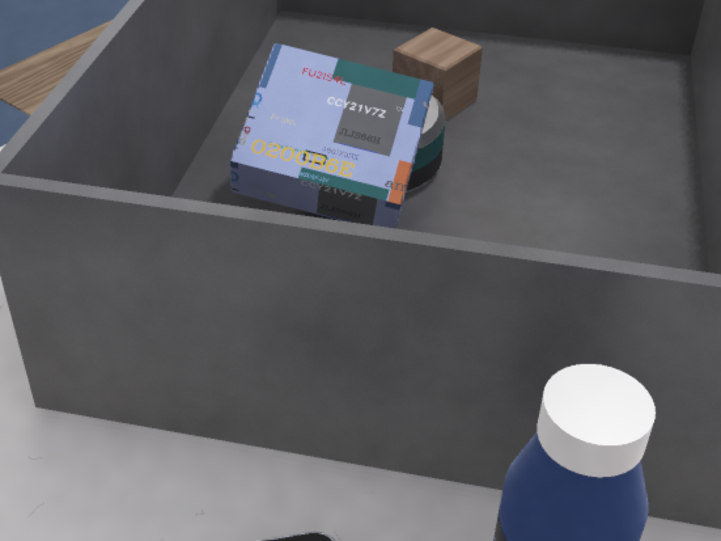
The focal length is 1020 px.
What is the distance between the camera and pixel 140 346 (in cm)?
40.7

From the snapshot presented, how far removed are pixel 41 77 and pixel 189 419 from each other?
0.331 meters

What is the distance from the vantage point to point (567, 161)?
0.597 m

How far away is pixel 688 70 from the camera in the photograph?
0.684 metres

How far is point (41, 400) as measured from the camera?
44.1 cm

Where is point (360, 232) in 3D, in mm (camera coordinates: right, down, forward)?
(0, -13, 350)

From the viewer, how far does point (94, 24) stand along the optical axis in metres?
2.483

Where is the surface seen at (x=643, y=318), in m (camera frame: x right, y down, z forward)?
(0.095, 0.016, 0.347)

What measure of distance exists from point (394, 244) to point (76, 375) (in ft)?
0.527

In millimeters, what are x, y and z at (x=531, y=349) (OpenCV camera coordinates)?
(61, 28, 365)

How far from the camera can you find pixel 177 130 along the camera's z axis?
55.6 centimetres

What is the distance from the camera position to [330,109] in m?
0.516

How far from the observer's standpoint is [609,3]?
68.8 cm

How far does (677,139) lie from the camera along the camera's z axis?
0.618 metres
